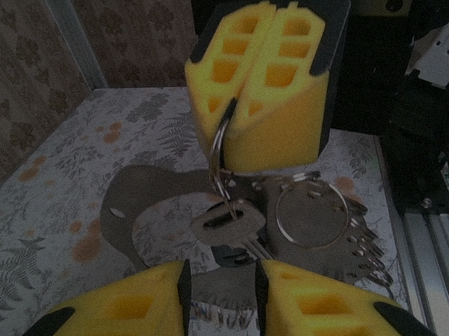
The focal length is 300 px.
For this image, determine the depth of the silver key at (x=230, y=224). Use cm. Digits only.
10.7
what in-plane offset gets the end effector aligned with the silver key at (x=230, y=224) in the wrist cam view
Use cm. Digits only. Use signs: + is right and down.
0.3, -0.6
